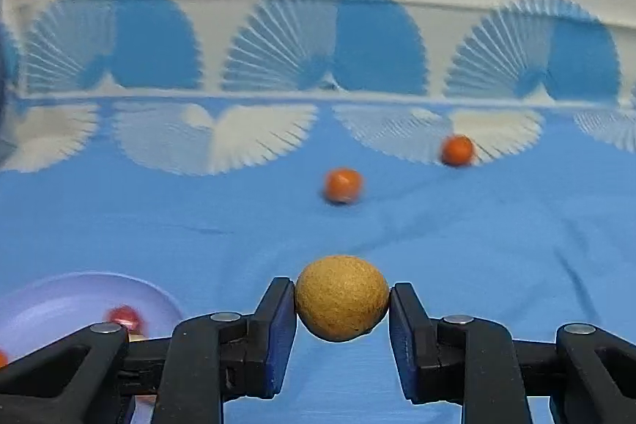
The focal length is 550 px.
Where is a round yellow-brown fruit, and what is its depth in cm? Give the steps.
Pixel: (341, 294)
Edge pixels: (341, 255), (341, 341)
Size in the image = 341 - 255 = 86 px
Physical size: about 2.2 cm
Distance from the camera = focal length * physical size / size in the image = 550 * 2.2 / 86 = 14.1 cm
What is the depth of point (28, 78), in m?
0.675
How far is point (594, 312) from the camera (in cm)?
39.9
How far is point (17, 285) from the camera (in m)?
0.436
